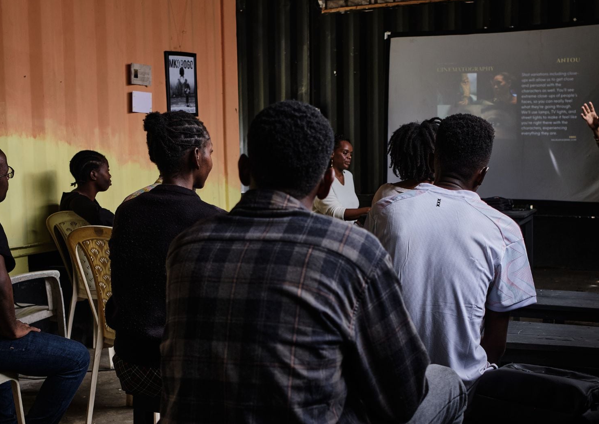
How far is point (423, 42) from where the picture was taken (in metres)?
7.44

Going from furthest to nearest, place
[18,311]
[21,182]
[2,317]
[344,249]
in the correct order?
[21,182]
[18,311]
[2,317]
[344,249]

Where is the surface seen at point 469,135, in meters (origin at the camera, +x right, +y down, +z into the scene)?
(0.50, -0.22, 2.09)

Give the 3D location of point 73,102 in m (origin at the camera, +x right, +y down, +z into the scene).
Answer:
(-1.46, -0.71, 4.66)

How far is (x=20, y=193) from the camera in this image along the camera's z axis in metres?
4.31

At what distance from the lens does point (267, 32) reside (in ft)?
26.7

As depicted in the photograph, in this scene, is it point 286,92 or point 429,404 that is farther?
point 286,92

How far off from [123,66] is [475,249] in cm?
375

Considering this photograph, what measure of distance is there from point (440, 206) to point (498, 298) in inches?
11.8

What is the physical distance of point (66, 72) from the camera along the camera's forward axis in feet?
15.1

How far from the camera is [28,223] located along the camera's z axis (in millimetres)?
4377

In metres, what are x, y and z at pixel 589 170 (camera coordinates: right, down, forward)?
(2.76, -0.39, 6.79)

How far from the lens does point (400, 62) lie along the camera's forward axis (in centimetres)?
755

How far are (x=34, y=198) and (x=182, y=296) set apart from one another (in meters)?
3.43

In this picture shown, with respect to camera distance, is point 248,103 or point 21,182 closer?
point 21,182

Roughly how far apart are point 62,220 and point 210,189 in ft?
5.96

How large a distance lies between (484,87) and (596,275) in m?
2.15

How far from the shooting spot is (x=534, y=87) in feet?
22.9

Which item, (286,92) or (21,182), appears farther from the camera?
(286,92)

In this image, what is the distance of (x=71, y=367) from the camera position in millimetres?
2721

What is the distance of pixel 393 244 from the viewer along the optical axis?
1998 mm

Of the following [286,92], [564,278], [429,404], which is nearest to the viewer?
[429,404]

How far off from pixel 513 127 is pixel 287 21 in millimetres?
2769
